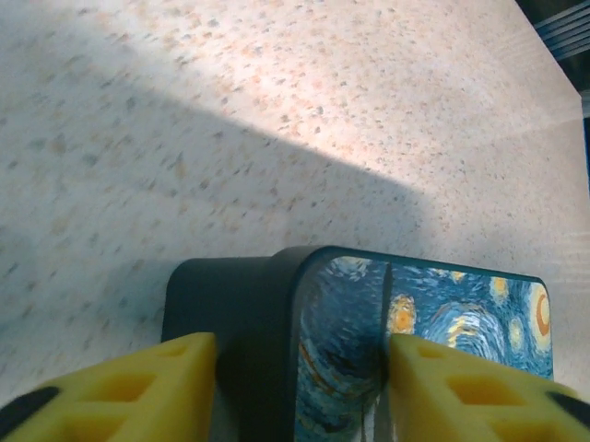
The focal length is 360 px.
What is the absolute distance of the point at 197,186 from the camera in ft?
0.473

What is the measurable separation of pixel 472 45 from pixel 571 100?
40.9cm

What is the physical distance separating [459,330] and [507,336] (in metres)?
0.042

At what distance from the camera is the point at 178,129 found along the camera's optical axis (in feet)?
0.463

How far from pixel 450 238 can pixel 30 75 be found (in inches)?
10.64

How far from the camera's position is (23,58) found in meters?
0.110

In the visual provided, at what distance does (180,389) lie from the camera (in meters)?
0.067

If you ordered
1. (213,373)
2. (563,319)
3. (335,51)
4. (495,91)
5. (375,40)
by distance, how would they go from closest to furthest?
(213,373) < (335,51) < (375,40) < (495,91) < (563,319)

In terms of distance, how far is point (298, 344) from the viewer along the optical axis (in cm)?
7.7

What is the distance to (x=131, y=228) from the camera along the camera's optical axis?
0.414 ft

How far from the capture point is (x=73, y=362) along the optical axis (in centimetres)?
11.1

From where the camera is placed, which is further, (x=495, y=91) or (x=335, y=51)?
(x=495, y=91)

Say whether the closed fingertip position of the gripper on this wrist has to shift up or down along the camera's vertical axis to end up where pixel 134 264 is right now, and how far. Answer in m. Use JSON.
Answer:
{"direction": "up", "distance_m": 0.019}

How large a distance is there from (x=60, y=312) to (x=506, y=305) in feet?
0.537

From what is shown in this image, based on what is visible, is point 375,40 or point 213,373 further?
point 375,40

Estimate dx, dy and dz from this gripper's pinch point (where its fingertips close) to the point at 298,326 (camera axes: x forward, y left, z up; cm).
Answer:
(-1.5, 0.1, 1.1)

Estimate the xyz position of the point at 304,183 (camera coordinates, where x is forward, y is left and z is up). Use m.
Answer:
(0.183, -0.005, 0.019)

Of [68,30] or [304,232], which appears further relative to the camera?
[304,232]

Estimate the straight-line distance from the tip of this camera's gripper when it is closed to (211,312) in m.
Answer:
0.028

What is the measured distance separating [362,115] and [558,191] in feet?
1.440

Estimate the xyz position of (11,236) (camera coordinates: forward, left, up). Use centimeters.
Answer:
(10.4, 8.3, -0.5)

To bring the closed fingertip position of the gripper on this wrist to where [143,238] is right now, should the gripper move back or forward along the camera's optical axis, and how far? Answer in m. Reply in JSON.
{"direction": "forward", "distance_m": 0.036}

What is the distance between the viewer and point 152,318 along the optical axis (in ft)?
0.420

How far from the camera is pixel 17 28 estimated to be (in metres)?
0.110

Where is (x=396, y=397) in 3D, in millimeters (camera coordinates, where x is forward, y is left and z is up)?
(82, -24, -41)

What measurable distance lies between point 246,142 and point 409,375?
0.120m

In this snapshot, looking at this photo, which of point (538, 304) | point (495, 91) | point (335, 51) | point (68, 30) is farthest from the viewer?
point (495, 91)
